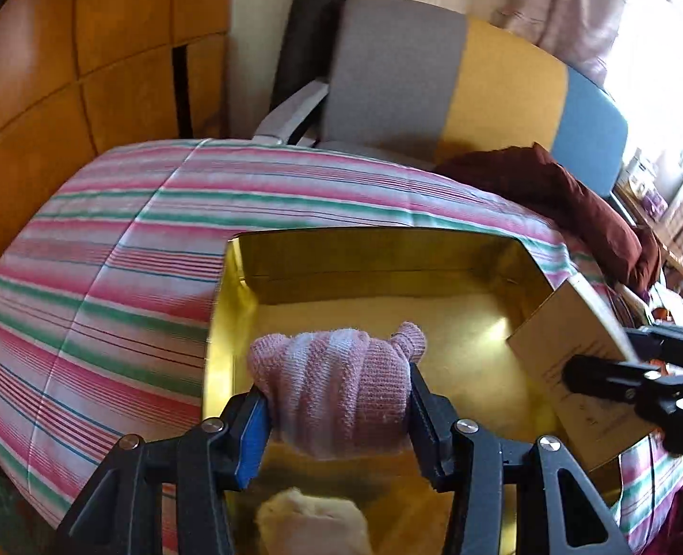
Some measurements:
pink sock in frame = 1.
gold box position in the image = [379, 264]
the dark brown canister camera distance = Dark brown canister not visible.
